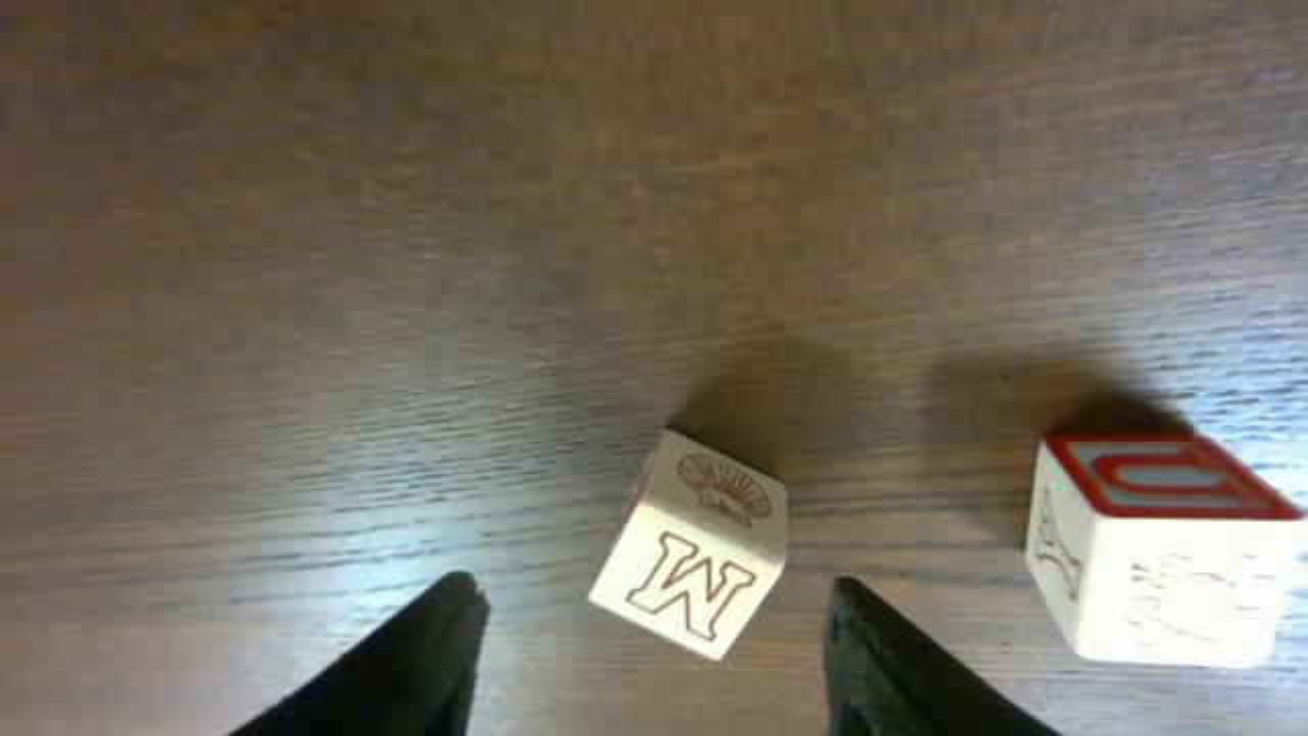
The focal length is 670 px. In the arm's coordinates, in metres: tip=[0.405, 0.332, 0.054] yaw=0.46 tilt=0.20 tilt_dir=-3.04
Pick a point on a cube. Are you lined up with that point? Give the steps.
Cube: pixel (697, 553)
Going straight down, the gripper lands at: (681, 485)
Gap right in the picture ≈ 0.004 m
Gap up in the picture ≈ -0.011 m
Picture right, in the arm's axes = (cos(yaw), sin(yaw)) = (cos(0.46), sin(0.46)) = (0.896, 0.444)
Picture up, in the arm's axes = (-sin(yaw), cos(yaw)) = (-0.444, 0.896)
Move = gap right × picture right + gap up × picture up = 0.004 × (0.896, 0.444) + (-0.011) × (-0.444, 0.896) = (0.008, -0.008) m
Goal = tip + move = (0.405, 0.332) + (0.008, -0.008) = (0.413, 0.324) m
Distance to move = √(0.008² + (-0.008)²) = 0.011 m
Lined up (within 0.02 m)? 0.011 < 0.02, so yes
